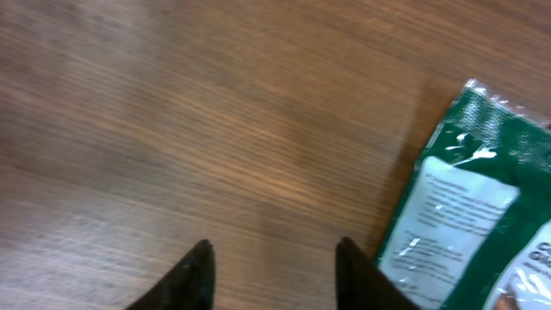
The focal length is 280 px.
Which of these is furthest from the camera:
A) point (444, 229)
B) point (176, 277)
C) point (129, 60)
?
point (444, 229)

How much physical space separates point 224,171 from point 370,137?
0.284 feet

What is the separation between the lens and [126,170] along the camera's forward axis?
151 mm

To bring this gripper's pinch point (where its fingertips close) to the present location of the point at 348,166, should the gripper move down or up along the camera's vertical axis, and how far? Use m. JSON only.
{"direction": "up", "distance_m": 0.027}

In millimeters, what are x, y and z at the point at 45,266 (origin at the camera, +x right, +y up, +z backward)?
(-129, -62, -154)

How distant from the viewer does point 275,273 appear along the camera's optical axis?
6.69 inches

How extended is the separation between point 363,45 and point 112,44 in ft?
0.434

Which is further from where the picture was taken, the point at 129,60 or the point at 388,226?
the point at 388,226

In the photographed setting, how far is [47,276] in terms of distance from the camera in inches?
6.12

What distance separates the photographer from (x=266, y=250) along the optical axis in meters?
0.167

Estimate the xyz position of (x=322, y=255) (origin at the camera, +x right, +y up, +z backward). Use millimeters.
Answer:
(28, -61, -171)

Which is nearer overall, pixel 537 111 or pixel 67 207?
pixel 67 207

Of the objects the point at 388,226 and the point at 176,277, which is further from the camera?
the point at 388,226

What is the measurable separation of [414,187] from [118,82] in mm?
173

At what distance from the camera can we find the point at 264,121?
155 millimetres

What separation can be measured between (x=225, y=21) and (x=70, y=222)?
0.138 meters

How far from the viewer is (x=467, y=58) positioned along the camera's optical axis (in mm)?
162

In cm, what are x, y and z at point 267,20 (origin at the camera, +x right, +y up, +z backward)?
(-0.5, 7.1, -14.7)

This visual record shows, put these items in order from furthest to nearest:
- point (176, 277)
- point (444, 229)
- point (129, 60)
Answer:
1. point (444, 229)
2. point (129, 60)
3. point (176, 277)

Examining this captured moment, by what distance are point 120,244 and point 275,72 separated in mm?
130

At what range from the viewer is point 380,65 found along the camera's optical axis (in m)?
0.157

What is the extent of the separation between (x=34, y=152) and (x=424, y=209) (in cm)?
21.6

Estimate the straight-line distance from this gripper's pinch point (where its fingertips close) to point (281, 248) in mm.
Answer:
76

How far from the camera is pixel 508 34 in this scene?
6.39 inches

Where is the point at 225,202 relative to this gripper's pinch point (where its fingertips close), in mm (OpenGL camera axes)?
(-28, 7, -64)

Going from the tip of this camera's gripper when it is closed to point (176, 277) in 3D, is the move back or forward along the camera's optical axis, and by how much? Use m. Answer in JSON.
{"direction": "back", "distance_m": 0.029}

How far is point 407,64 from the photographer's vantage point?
0.520 ft
